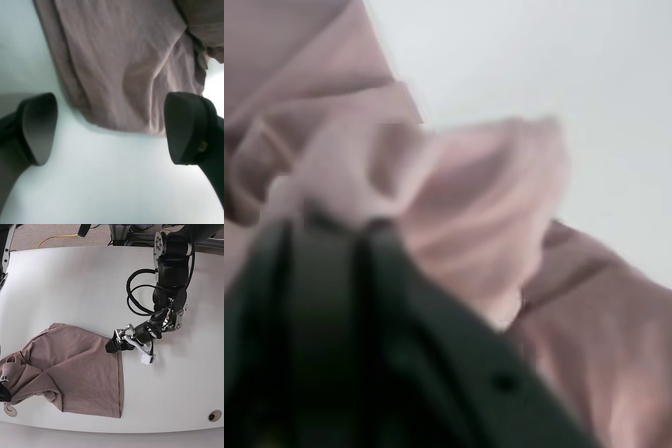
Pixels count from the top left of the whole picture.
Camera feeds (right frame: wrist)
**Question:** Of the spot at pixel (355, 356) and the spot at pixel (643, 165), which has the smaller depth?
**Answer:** The spot at pixel (355, 356).

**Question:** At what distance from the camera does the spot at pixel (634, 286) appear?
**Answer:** 35.8cm.

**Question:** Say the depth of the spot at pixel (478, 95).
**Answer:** 40.7cm.

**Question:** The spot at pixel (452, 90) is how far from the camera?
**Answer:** 40.7cm.

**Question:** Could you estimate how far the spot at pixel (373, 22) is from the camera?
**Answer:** 42.0cm.

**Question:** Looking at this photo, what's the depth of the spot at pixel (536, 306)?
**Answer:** 34.8cm.

